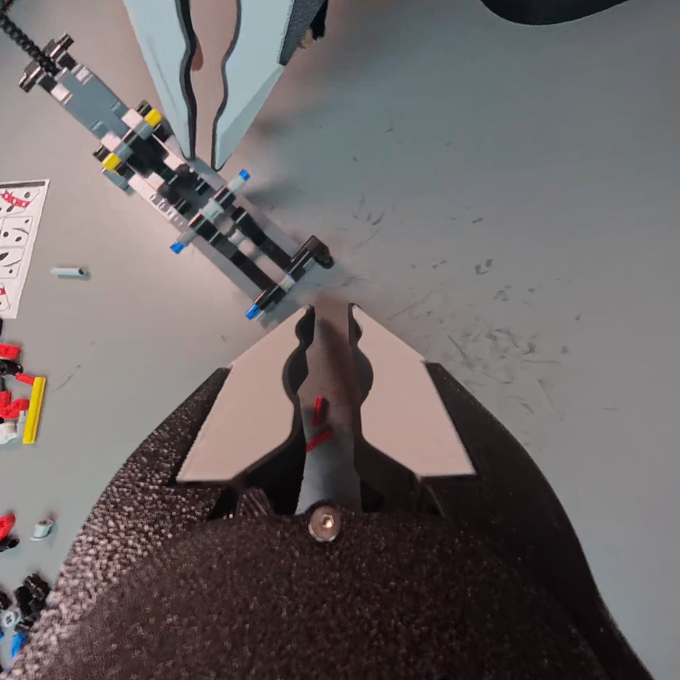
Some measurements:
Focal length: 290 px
How far does point [114, 270] sit from point [542, 69]? (Unit: cm) Digits only.
28.7
Could you estimate how far point [114, 270] is from the camera? (Unit: cm) Digits only.
18.8
which is deeper point [542, 69] or point [621, 407]
point [542, 69]
Point [256, 351] or point [417, 258]: which one is farther away from the camera?
point [417, 258]
Depth of point [527, 352] from the viewer? (Unit: cm) Digits only.
13.7
